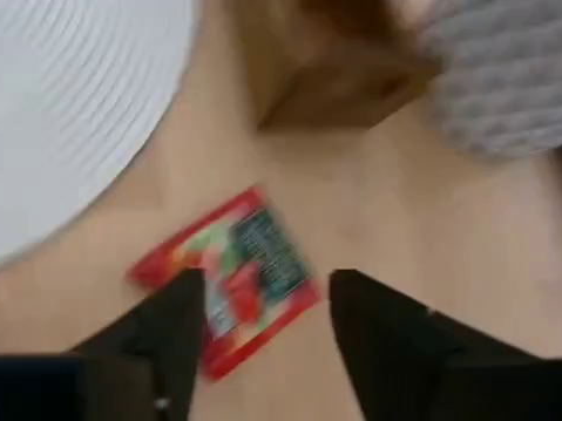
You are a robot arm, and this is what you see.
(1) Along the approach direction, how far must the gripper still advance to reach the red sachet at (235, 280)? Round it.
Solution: Moving straight along its axis, the tool tip reaches the level of the red sachet at (235, 280) after 2 in.
